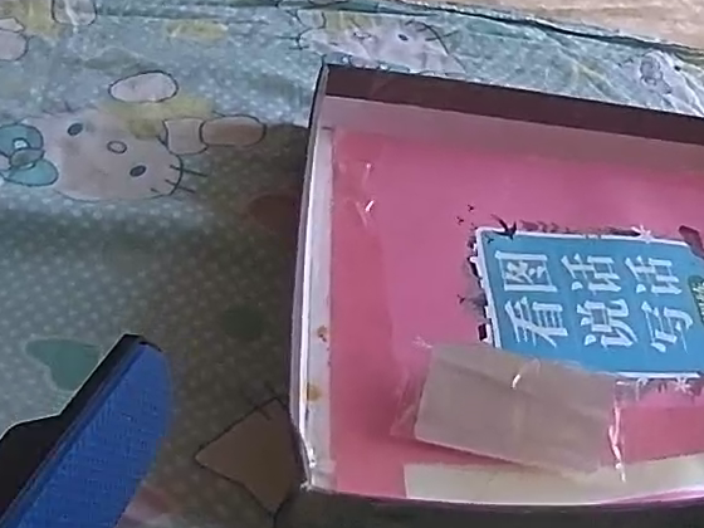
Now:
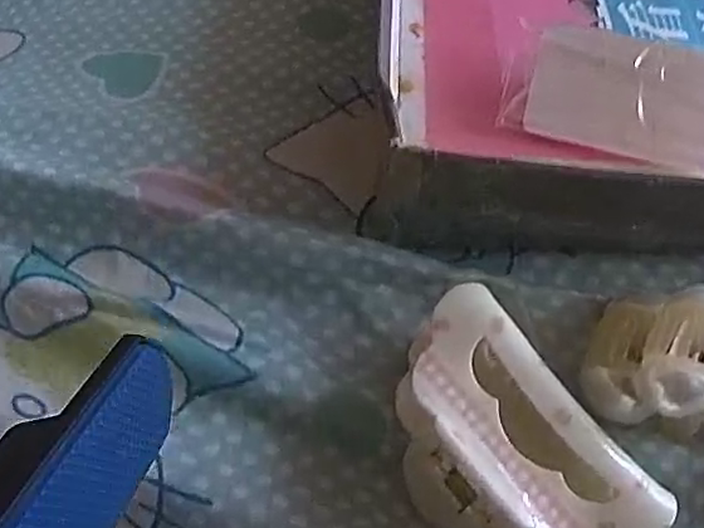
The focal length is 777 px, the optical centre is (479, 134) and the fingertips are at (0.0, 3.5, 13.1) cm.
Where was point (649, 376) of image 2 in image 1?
out of view
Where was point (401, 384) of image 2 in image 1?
out of view
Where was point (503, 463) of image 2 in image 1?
out of view
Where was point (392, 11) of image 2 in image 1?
[302, 319]
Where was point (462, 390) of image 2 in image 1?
out of view
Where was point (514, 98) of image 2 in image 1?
[407, 409]
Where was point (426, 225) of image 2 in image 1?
out of view
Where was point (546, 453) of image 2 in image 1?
out of view
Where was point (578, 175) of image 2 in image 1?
[454, 504]
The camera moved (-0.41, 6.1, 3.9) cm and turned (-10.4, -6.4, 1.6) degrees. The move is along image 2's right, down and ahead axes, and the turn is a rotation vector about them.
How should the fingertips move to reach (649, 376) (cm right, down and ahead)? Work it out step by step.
In image 1: out of view, so can't triangulate
Depth by eye: about 17.2 cm
Right of the camera: about 4.0 cm
Down from the camera: about 5.6 cm
From the fingertips = (right, down, depth) - fingertips = (4.0, 5.6, 17.2) - (0.0, 3.5, 13.1) = (4.0, 2.1, 4.1) cm
Between the fingers? no
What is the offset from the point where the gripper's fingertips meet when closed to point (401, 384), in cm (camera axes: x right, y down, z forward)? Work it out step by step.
In image 1: out of view, so can't triangulate
Depth by eye: about 17.3 cm
Right of the camera: about -1.8 cm
Down from the camera: about 5.8 cm
From the fingertips = (right, down, depth) - fingertips = (-1.8, 5.8, 17.3) - (0.0, 3.5, 13.1) = (-1.8, 2.3, 4.2) cm
Between the fingers? no
